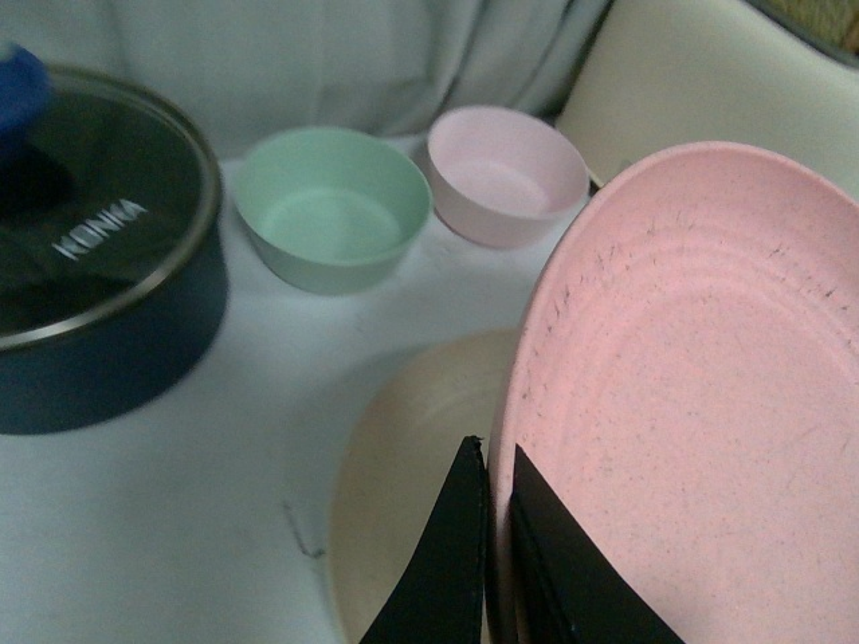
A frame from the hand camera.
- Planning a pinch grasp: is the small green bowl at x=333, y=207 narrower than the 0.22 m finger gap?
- Yes
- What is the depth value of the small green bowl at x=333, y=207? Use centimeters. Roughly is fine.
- Roughly 37 cm
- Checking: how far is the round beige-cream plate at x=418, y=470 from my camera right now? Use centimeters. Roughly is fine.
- Roughly 27 cm
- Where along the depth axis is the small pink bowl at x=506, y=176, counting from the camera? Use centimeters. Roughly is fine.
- Roughly 44 cm
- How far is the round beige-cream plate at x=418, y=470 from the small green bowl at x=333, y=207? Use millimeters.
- Roughly 195 mm
